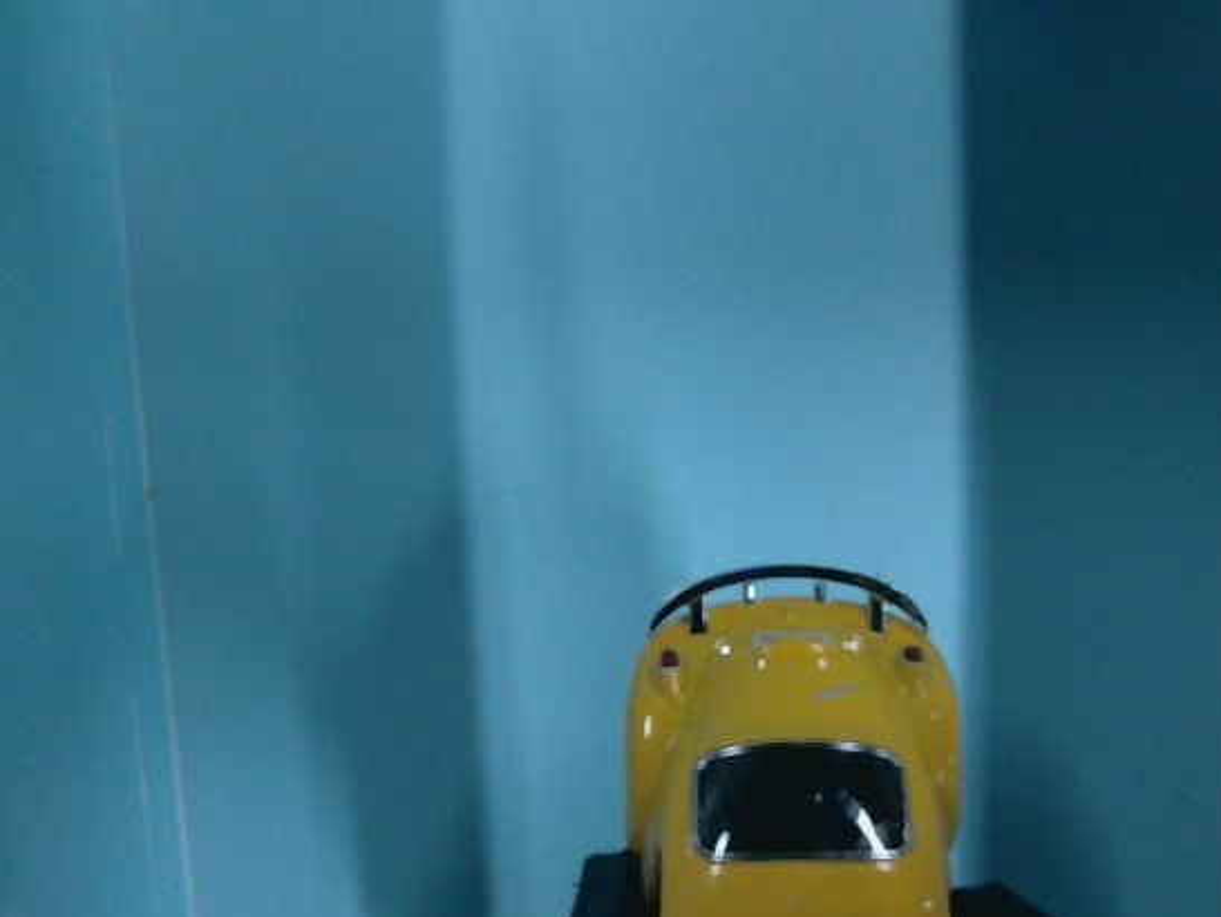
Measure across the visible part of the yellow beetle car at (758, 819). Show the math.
Real size ≈ 4.7 cm
Endpoints: (629, 819), (958, 819)
Size in the image = 958 - 629 = 329 px
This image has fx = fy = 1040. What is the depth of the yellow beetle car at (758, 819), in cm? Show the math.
Distance = focal length * real size / size in the image = 1040 * 4.7 / 329 = 14.9 cm
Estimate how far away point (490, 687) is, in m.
0.208
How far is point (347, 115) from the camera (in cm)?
19.2
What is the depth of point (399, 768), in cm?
20.9
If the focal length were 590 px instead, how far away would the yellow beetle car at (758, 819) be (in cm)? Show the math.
Distance = focal length * real size / size in the image = 590 * 4.7 / 329 = 8.4 cm
